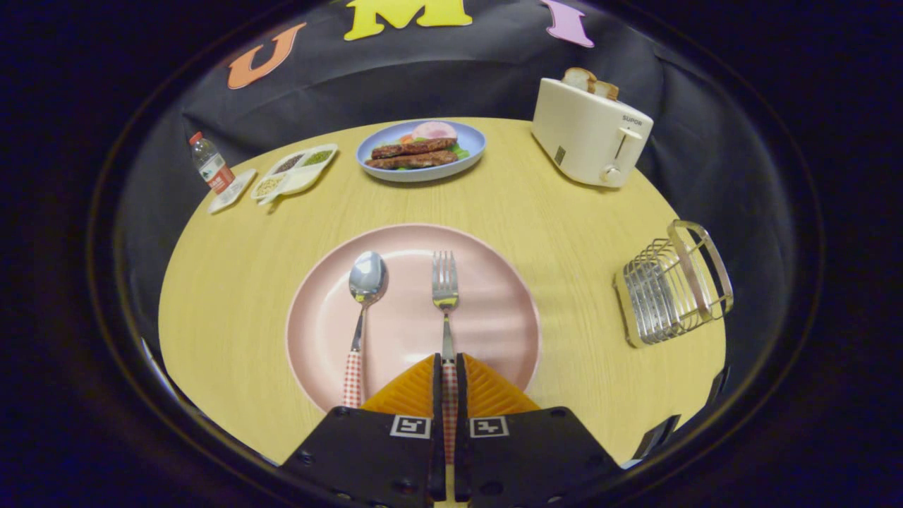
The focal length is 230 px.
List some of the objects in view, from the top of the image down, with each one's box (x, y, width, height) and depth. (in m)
white toaster: [531, 78, 122, 110]; 0.215 m
blue plate: [356, 119, 130, 63]; 0.333 m
grilled meat: [371, 138, 85, 21]; 0.270 m
white divided dish: [252, 143, 86, 62]; 0.280 m
grilled meat: [365, 150, 93, 19]; 0.255 m
pink plate: [286, 224, 255, 187]; 0.174 m
silver spoon: [341, 251, 47, 157]; 0.184 m

